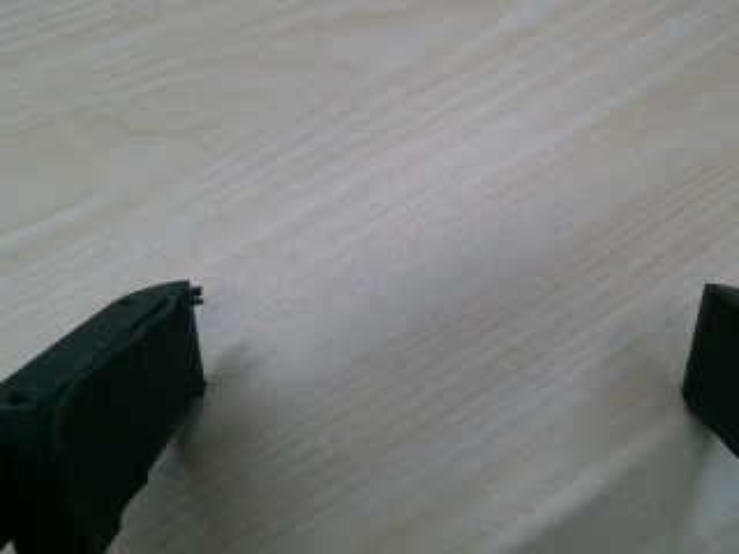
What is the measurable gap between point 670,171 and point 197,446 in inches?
4.77

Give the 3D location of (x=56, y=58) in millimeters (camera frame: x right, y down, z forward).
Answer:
(-87, -61, 143)

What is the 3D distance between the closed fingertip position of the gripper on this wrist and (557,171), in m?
0.04

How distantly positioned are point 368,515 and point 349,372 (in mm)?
26

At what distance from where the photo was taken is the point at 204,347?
104 mm

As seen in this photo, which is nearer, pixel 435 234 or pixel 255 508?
pixel 255 508

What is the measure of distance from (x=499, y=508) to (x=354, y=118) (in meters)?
0.10

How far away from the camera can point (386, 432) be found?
95 millimetres

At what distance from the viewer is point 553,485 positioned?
89 mm

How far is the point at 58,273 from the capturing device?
0.373 feet

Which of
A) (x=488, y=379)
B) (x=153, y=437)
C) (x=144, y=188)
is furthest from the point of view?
(x=144, y=188)

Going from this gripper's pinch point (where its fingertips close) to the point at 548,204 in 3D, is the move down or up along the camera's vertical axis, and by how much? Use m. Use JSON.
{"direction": "up", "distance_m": 0.024}

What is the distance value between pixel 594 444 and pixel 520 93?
88 mm

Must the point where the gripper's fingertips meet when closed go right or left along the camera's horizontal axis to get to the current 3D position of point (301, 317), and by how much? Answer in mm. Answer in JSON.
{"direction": "left", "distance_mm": 30}

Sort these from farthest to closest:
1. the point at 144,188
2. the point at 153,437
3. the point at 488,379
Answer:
the point at 144,188
the point at 488,379
the point at 153,437

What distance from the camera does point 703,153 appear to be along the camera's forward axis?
0.12m

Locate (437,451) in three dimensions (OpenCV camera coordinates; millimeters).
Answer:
(13, 32, 93)

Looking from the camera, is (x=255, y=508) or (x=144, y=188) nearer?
(x=255, y=508)

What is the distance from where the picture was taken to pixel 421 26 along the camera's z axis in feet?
0.47

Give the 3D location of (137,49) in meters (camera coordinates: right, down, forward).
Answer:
(-0.065, -0.064, 0.143)

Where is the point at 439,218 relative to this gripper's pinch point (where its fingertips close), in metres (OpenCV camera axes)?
(0.000, -0.021, 0.001)

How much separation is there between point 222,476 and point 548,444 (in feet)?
0.20

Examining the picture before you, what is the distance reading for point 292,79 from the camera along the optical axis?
0.14 m

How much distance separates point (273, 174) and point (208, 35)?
0.177 ft

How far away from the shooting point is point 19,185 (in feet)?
0.41

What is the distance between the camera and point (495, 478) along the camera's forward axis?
90 millimetres
